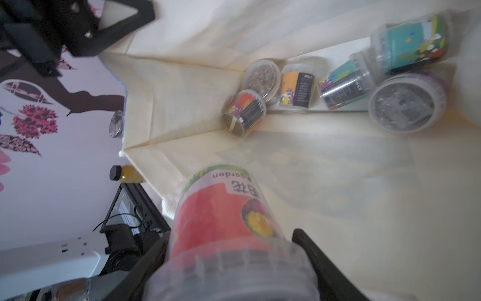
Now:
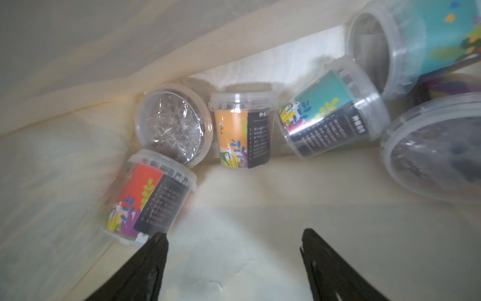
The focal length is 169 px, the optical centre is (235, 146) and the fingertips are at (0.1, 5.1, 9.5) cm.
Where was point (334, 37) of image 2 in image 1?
[362, 43]
